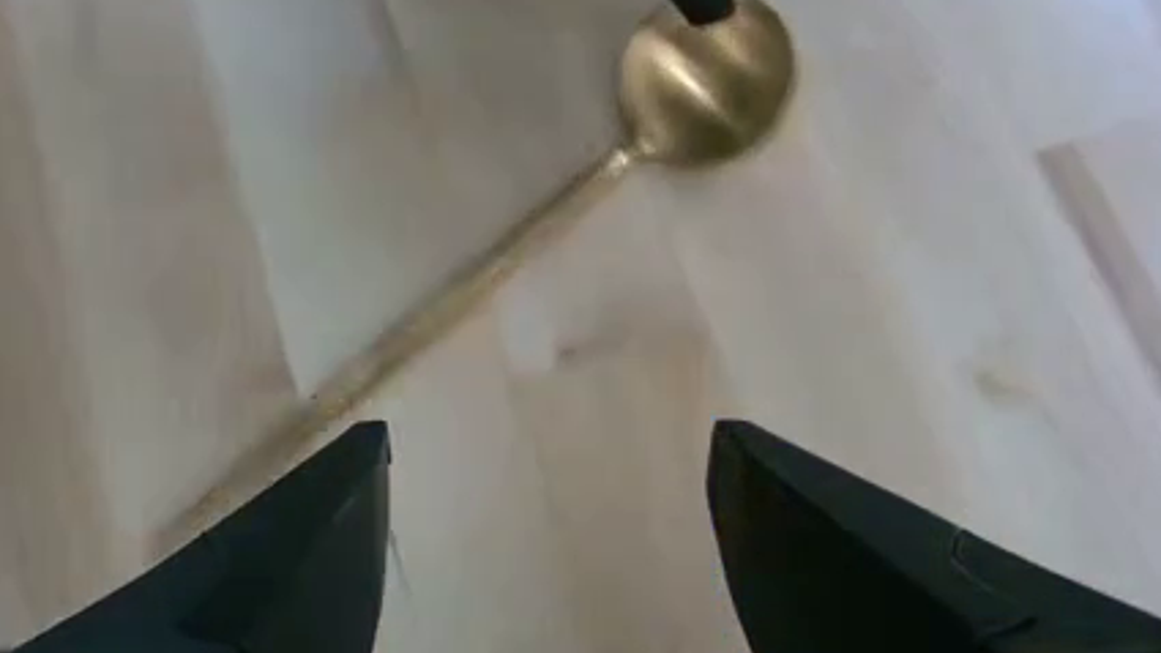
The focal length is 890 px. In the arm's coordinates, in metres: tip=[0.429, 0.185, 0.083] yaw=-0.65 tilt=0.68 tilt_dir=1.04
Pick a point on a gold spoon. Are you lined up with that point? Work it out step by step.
Gold spoon: at (706, 75)
Going straight down, the gripper lands at: (575, 519)
Offset right in the image ≈ 0.033 m
Offset up in the image ≈ 0.099 m
Image right, in the arm's axes = (cos(yaw), sin(yaw)) = (cos(-0.65), sin(-0.65)) = (0.796, -0.605)
Image up, in the arm's axes = (-sin(yaw), cos(yaw)) = (0.605, 0.796)
Move = offset right × image right + offset up × image up = 0.033 × (0.796, -0.605) + 0.099 × (0.605, 0.796) = (0.086, 0.059) m
Target = tip + move = (0.429, 0.185) + (0.086, 0.059) = (0.515, 0.244) m
Distance to move = √(0.086² + 0.059²) = 0.104 m
Lined up (within 0.02 m)? 0.104 ≥ 0.02, so no
